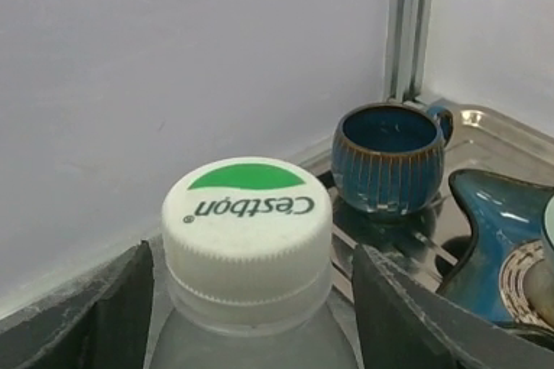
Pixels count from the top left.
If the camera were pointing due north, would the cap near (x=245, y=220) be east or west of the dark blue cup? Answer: west
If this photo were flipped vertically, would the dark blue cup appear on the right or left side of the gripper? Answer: right
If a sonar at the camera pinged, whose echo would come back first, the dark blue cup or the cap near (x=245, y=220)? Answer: the cap
